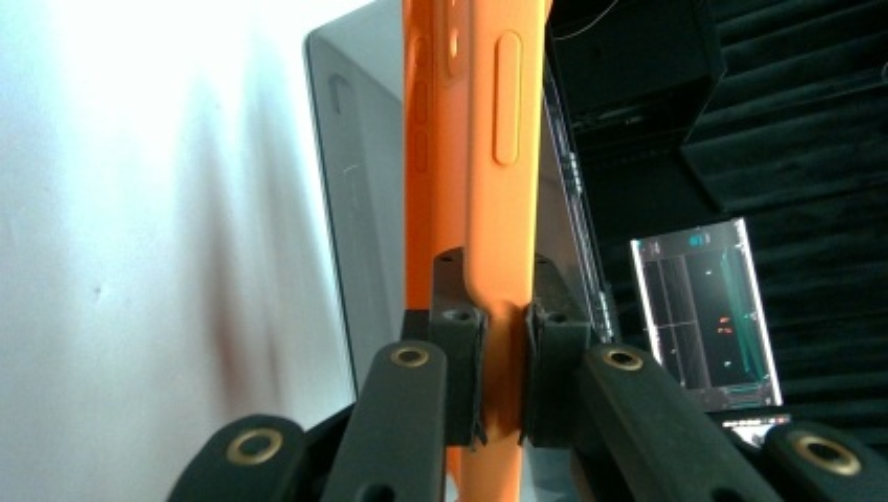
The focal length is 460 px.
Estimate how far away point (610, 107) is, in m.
1.431
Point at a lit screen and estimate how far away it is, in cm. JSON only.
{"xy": [700, 314], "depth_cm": 148.9}
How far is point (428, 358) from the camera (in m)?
0.069
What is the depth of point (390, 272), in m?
0.239
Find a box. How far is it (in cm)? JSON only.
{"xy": [359, 210], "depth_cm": 22.1}
